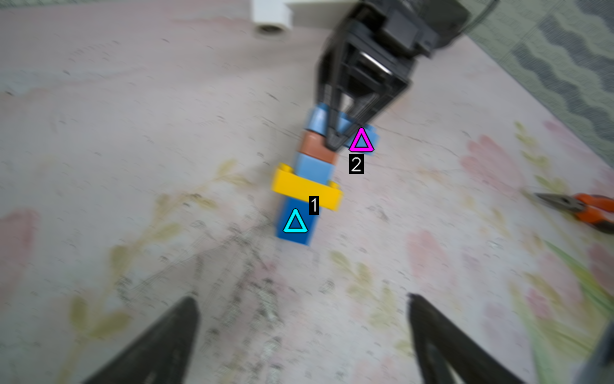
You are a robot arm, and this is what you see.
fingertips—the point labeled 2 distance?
0.149 meters
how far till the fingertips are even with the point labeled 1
0.105 meters
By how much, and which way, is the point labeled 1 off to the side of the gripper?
0.007 meters to the left
